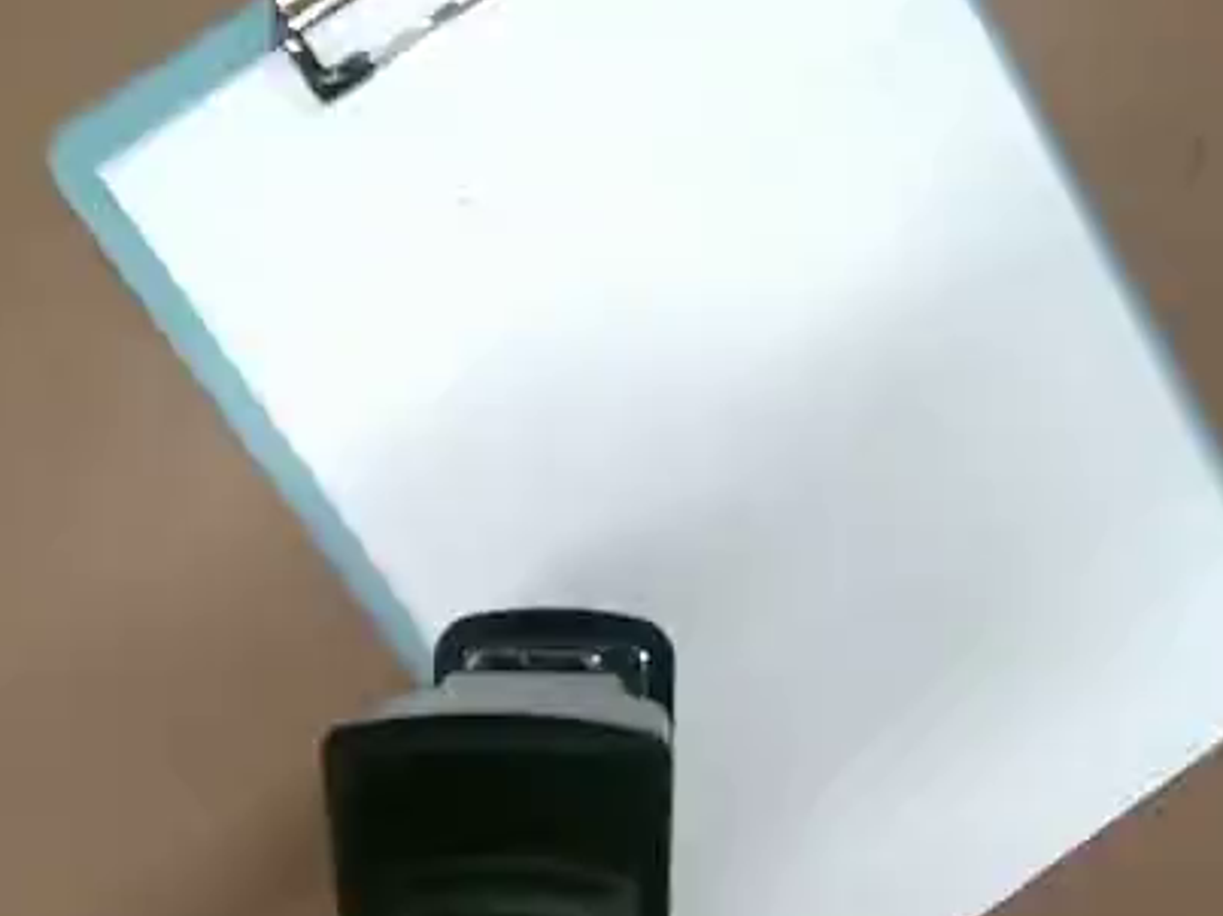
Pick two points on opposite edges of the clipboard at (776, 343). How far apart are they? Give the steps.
Actual size ~ 22.1 cm
Opposite edges: (376, 624), (1054, 149)
Size in pixels = sqrt((1054 - 376)**2 + (624 - 149)**2) = 828 px
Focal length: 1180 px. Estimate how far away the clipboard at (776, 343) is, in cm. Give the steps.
Distance = focal length * actual size / size in pixels = 1180 * 22.1 / 828 = 31.5 cm
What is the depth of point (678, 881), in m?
0.329
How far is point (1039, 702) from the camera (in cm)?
33.6
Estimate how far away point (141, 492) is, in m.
0.294
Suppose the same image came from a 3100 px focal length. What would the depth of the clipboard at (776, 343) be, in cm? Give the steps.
Distance = focal length * actual size / size in pixels = 3100 * 22.1 / 828 = 82.7 cm
